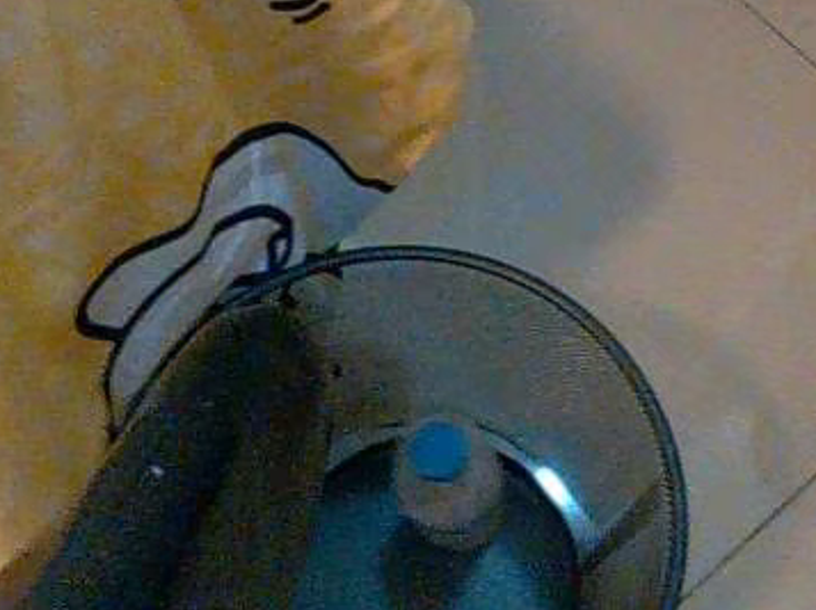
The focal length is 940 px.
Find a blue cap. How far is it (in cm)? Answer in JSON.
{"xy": [437, 446], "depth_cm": 50.2}
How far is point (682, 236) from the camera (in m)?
0.783
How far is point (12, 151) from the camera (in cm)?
27.9
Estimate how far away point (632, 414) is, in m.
0.460
